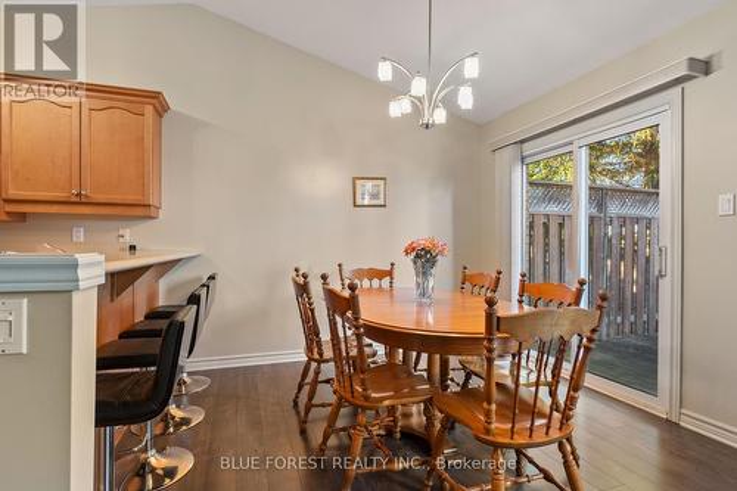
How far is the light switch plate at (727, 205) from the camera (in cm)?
223.3
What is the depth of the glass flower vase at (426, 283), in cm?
240.4
